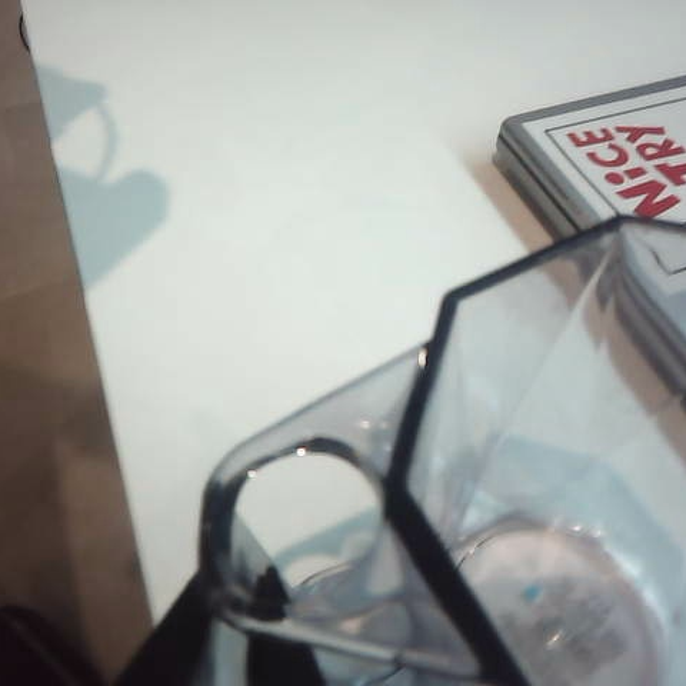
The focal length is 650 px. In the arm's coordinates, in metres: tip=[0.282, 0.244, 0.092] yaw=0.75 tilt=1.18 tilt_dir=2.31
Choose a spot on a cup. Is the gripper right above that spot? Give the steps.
Cup: at (520, 473)
Spot straight below the gripper: (256, 680)
Error right in the image ≈ 0.073 m
Error up in the image ≈ 0.055 m
Image right, in the arm's axes = (cos(yaw), sin(yaw)) = (cos(0.75), sin(0.75)) = (0.732, 0.682)
Image up, in the arm's axes = (-sin(yaw), cos(yaw)) = (-0.682, 0.732)
Move = error right × image right + error up × image up = 0.073 × (0.732, 0.682) + 0.055 × (-0.682, 0.732) = (0.016, 0.090) m
New position = tip + move = (0.282, 0.244) + (0.016, 0.090) = (0.298, 0.334) m
Distance to move = √(0.016² + 0.090²) = 0.091 m
Lined up (within 0.02 m)? 0.091 ≥ 0.02, so no
